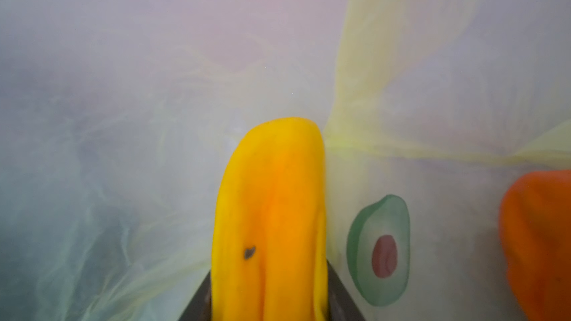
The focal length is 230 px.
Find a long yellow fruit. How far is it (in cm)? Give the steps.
Position in the image: (268, 250)
Endpoints: (214, 233), (325, 233)
Apparent span = 325 - 214 = 111 px
Physical span: about 4.3 cm
Distance = focal length * physical span / apparent span = 230 * 4.3 / 111 = 8.9 cm
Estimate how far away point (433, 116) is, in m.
0.172
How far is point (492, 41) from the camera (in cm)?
19.1
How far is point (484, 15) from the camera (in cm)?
21.0
